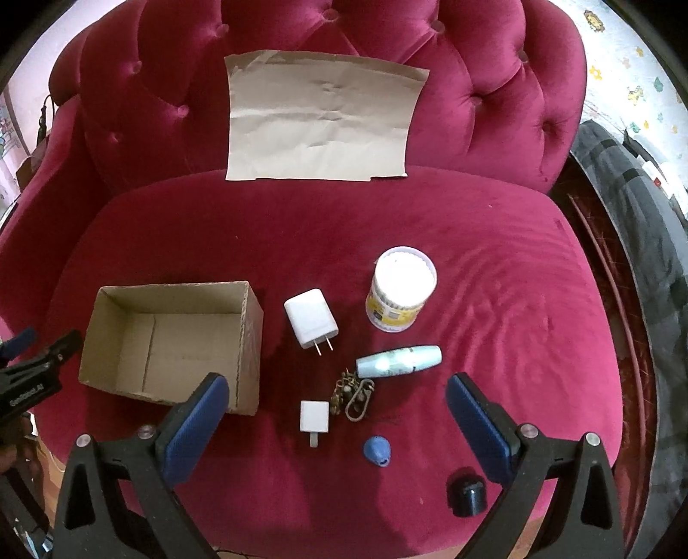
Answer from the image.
A person stands in front of the camera, facing it. Which of their hands, right or left, is nearer to the box at pixel (154, 340)?
Right.
Does the part of the box at pixel (154, 340) fall inside the left half of the frame?
Yes.
